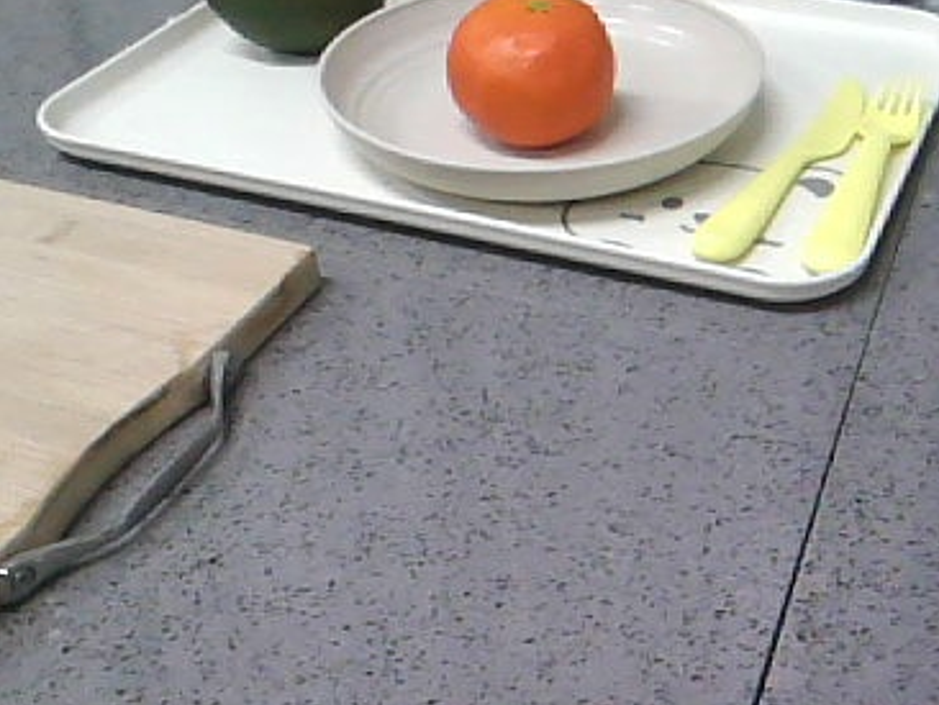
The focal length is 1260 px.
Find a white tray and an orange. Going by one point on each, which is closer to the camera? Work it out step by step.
White tray: at (178, 116), depth: about 58.8 cm
Orange: at (529, 65), depth: about 51.7 cm
Comparison: 51.7 < 58.8
Closer to the camera: orange
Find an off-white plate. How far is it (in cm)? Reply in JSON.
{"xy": [681, 106], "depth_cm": 59.0}
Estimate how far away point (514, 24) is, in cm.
52.1
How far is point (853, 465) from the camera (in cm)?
40.4
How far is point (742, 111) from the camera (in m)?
0.538
